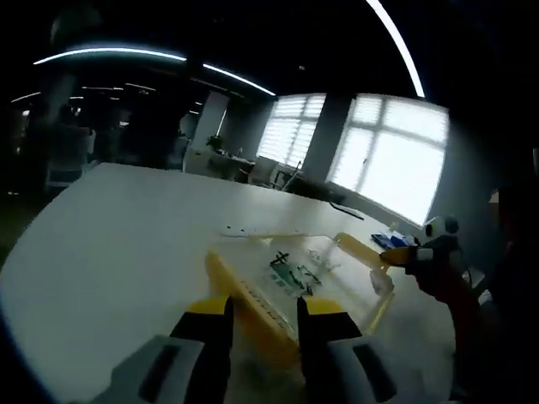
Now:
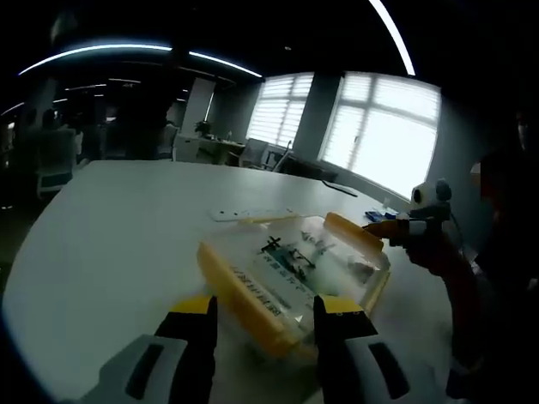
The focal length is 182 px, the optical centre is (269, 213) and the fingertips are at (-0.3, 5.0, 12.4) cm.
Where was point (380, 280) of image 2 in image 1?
[384, 301]
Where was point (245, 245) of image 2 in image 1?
[253, 258]
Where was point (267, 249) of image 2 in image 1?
[275, 263]
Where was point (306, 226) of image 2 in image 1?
[314, 244]
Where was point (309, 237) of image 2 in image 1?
[316, 255]
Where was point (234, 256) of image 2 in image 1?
[242, 268]
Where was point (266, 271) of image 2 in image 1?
[273, 285]
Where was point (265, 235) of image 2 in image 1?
[274, 250]
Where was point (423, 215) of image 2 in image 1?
[431, 245]
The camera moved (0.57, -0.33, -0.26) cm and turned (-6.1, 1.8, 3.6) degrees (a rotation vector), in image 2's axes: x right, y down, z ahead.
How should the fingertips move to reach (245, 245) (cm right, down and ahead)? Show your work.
Same point in image 1: (253, 258)
Lens distortion: small
Without the rotation = (253, 258) rotated by (6.1, -1.8, -3.6) degrees = (250, 239)
Parallax in y = 239 − 245 = -6 px, too small to triangulate
Depth by eye ≈ 17.6 cm
Right of the camera = (x − centre x) × depth ÷ focal length = (245 − 269) × 17.6 ÷ 182 = -2.3 cm
Down from the camera = (y − centre y) × depth ÷ focal length = (245 − 213) × 17.6 ÷ 182 = 3.1 cm
From the fingertips = (right, down, depth) − fingertips = (-2.3, 3.1, 17.6) − (-0.3, 5.0, 12.4) = (-2.0, -1.9, 5.2) cm
Between the fingers? no
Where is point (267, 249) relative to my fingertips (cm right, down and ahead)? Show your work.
Same point in image 1: (275, 263)
Lens distortion: small
Without the rotation = (275, 263) rotated by (6.1, -1.8, -3.6) degrees = (272, 242)
Parallax in y = 242 − 249 = -7 px, too small to triangulate
Depth by eye ≈ 18.2 cm
Right of the camera = (x − centre x) × depth ÷ focal length = (267 − 269) × 18.2 ÷ 182 = -0.2 cm
Down from the camera = (y − centre y) × depth ÷ focal length = (249 − 213) × 18.2 ÷ 182 = 3.6 cm
From the fingertips = (right, down, depth) − fingertips = (-0.2, 3.6, 18.2) − (-0.3, 5.0, 12.4) = (0.1, -1.4, 5.8) cm
Between the fingers? no
